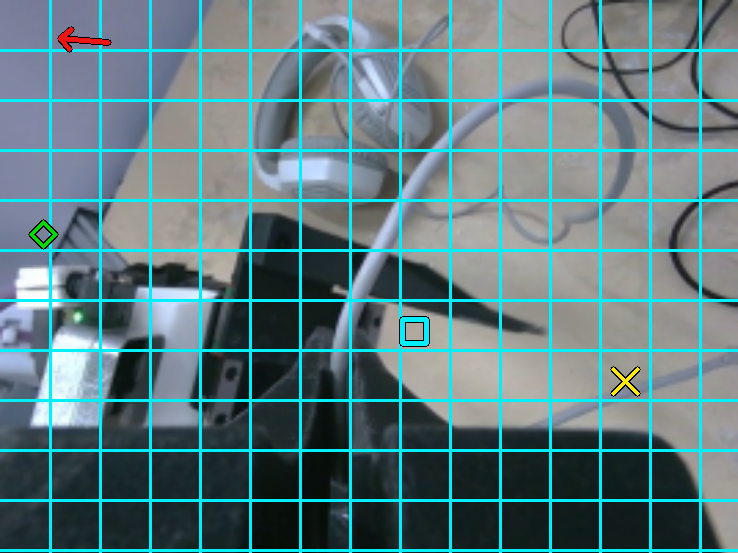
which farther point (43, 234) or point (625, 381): Point (43, 234)
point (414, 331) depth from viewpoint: 0.478 m
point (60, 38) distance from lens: 0.608 m
